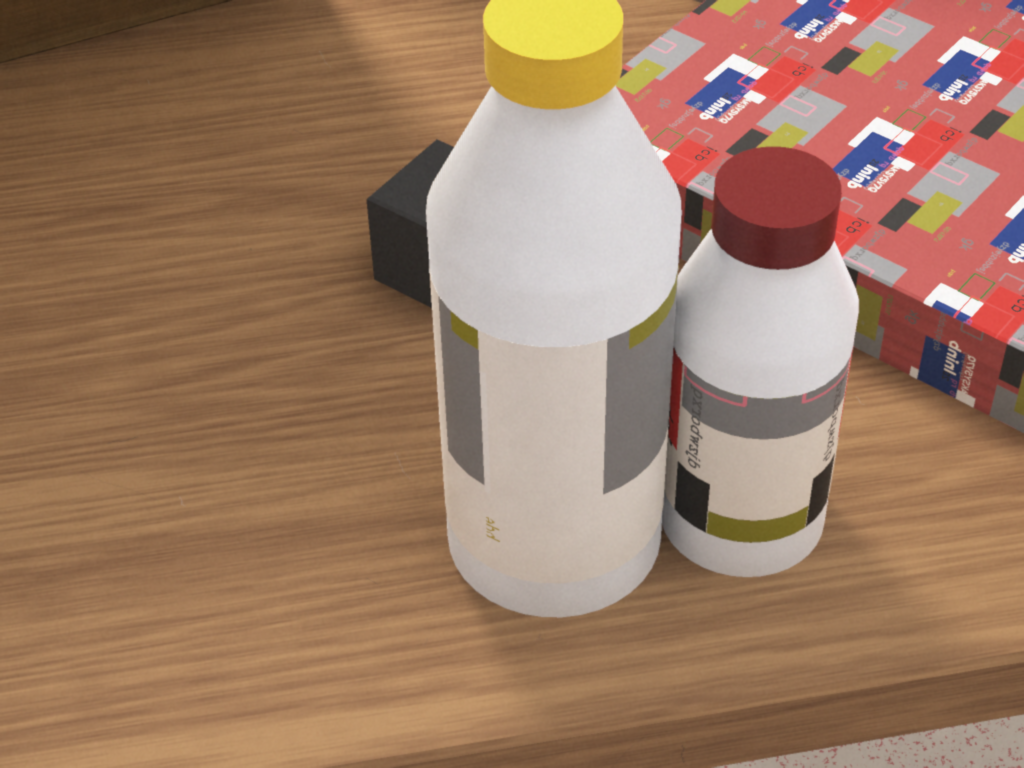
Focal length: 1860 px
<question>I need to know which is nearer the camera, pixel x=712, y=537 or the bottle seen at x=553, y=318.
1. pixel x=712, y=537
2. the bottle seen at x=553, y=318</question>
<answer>2</answer>
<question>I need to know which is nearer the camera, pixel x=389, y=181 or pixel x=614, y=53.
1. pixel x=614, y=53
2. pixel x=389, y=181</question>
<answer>1</answer>
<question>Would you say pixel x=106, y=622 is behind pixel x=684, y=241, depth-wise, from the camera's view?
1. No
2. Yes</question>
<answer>1</answer>
